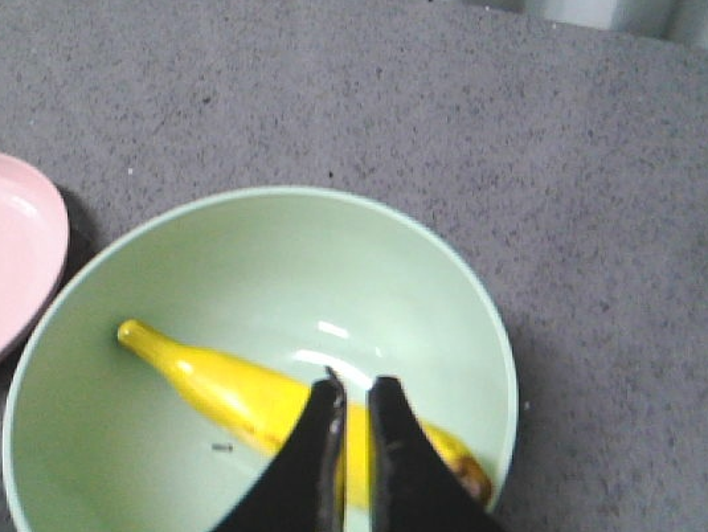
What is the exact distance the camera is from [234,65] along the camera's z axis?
0.535m

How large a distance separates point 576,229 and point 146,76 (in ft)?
1.176

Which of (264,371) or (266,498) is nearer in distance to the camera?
(266,498)

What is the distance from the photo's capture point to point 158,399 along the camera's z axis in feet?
1.073

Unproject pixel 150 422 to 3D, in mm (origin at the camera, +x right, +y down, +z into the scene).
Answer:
(-100, 77, 321)

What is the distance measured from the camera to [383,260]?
1.037ft

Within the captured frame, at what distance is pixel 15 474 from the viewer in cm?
23.9

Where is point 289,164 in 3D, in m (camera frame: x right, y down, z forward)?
(-0.047, -0.073, 0.462)

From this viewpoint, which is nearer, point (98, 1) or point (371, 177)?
point (371, 177)

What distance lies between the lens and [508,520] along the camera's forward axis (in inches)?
12.36

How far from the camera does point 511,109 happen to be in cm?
49.0

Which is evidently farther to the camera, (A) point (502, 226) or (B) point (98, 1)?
(B) point (98, 1)

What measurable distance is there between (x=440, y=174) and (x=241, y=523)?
0.397 metres

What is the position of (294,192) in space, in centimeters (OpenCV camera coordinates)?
(-2.9, -3.6, 31.3)

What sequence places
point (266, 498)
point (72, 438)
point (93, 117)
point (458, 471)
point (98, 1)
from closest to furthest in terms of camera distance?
point (266, 498)
point (458, 471)
point (72, 438)
point (93, 117)
point (98, 1)

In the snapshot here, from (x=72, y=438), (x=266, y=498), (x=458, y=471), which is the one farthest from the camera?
(x=72, y=438)

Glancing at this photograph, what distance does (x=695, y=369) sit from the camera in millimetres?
357

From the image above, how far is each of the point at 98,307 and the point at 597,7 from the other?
45.9cm

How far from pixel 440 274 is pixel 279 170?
202 millimetres

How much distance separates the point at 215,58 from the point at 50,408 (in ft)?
1.161

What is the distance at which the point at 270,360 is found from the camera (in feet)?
1.147

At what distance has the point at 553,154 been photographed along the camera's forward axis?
0.459 meters

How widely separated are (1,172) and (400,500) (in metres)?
0.444
